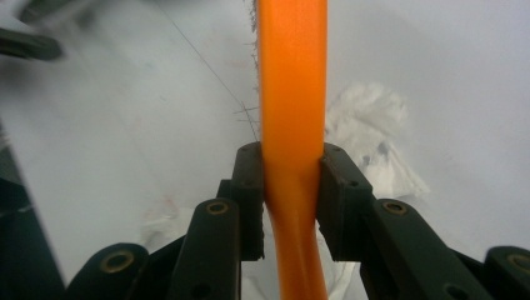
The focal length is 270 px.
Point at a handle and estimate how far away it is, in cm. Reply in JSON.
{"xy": [291, 124], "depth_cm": 8.8}
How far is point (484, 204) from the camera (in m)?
0.17
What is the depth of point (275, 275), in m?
0.19
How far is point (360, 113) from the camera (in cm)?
20.0
